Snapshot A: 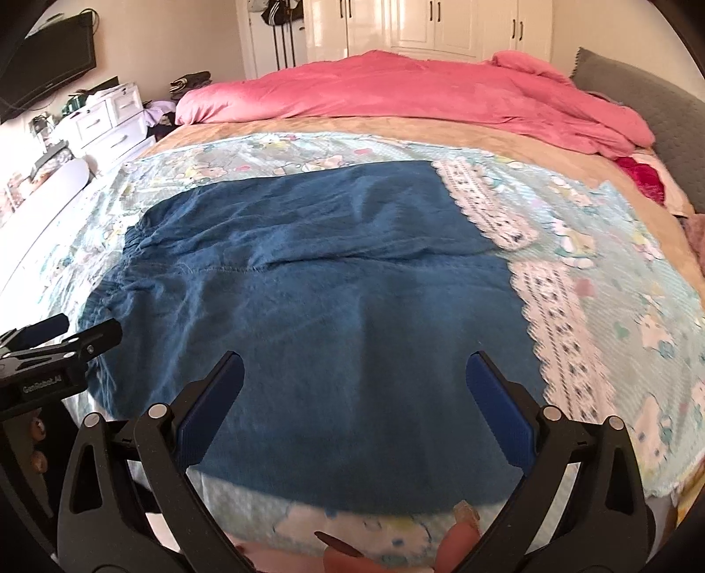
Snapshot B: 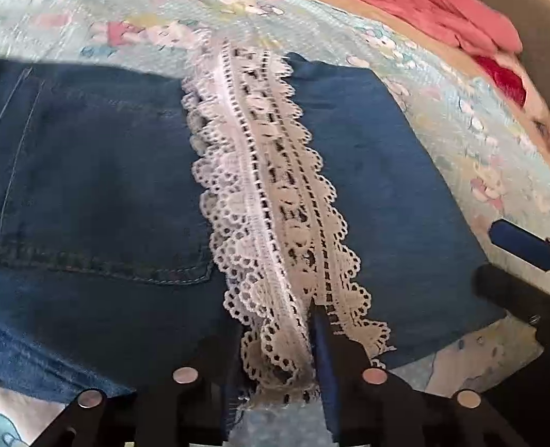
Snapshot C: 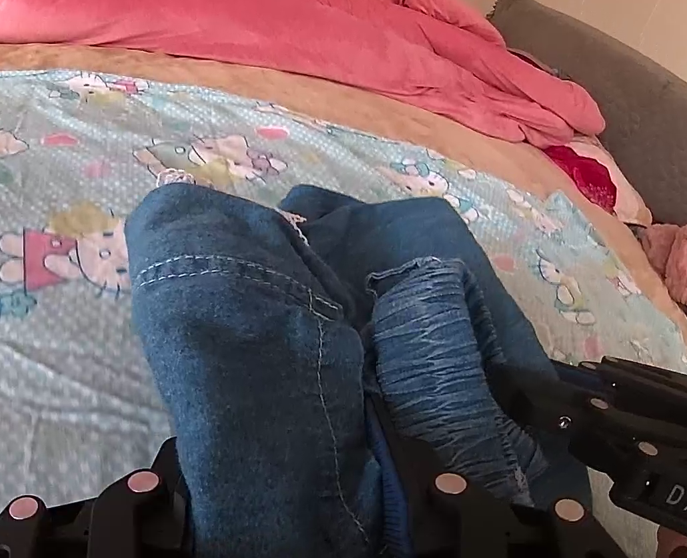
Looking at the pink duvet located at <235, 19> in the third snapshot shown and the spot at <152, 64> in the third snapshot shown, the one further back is the pink duvet located at <235, 19> in the third snapshot shown.
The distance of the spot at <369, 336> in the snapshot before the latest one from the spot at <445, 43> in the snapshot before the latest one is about 43.3 inches.
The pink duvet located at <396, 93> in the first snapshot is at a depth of 22.8 inches.
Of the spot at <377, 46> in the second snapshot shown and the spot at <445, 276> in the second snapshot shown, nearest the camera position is the spot at <445, 276> in the second snapshot shown.
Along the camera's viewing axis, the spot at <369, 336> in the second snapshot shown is 5.0 inches out.
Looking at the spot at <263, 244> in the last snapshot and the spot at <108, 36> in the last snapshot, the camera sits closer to the spot at <263, 244> in the last snapshot.
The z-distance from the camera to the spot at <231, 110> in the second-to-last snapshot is 6.4 inches.
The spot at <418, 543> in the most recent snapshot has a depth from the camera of 2.5 inches.
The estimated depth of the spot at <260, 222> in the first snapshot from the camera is 11.4 inches.
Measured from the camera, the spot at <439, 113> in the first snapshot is 23.3 inches away.
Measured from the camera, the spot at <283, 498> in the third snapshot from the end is 4.8 inches away.
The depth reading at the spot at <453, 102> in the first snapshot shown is 22.8 inches.
